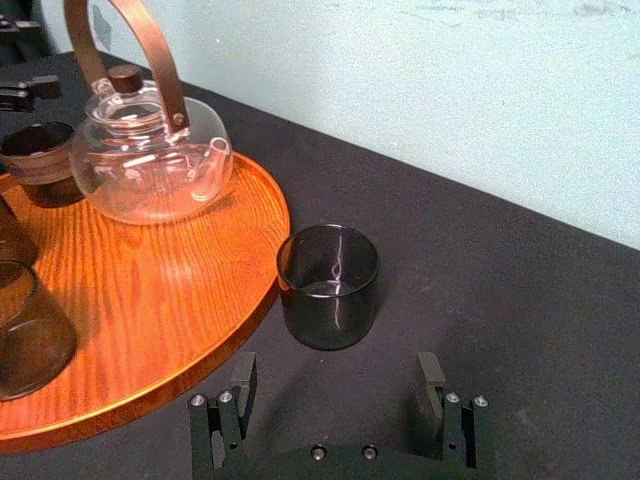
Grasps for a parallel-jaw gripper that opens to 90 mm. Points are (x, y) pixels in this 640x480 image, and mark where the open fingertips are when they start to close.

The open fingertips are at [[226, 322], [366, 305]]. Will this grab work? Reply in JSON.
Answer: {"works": false, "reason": "finger_hits_object"}

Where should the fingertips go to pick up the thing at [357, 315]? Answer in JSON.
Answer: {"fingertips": [[263, 289], [392, 288]]}

